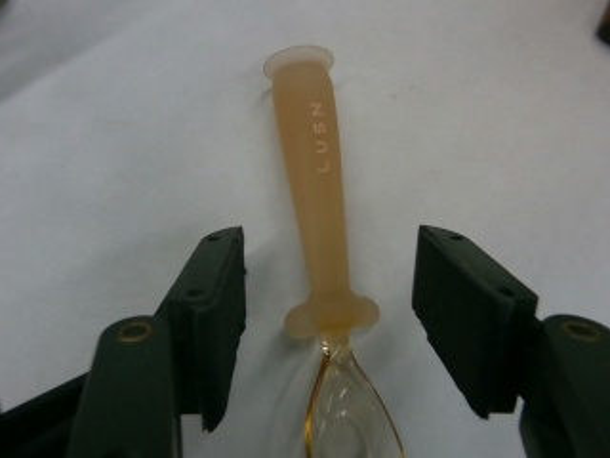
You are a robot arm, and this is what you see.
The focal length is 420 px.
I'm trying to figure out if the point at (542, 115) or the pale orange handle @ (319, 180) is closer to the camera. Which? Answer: The pale orange handle @ (319, 180).
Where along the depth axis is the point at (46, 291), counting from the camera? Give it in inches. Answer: Approximately 4.4 in.
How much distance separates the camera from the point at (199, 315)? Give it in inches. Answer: Approximately 2.6 in.
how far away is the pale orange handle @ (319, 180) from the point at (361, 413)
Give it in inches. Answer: Approximately 2.6 in.
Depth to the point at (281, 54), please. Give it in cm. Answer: Approximately 13.1 cm.
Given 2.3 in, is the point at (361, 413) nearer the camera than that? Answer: No.
